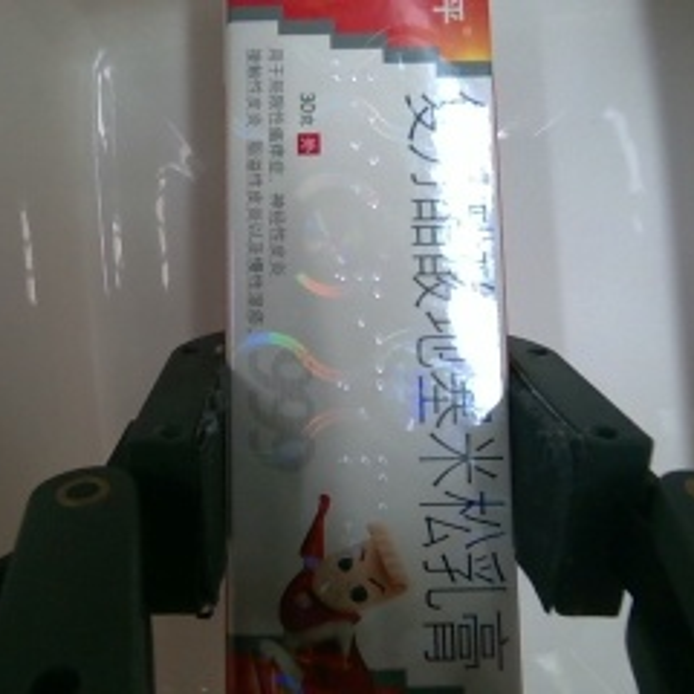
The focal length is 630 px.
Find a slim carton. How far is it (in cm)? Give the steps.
Pixel: (365, 290)
Edges: (229, 348), (501, 345)
Span in pixels = √((501 − 229)² + (348 − 345)²) = 272 px
Physical span ≈ 3.8 cm
Distance from the camera = focal length × physical span ÷ span in pixels = 630 × 3.8 ÷ 272 = 8.8 cm
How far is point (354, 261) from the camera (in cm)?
9.0
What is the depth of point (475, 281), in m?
0.09
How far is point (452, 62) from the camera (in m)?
0.09
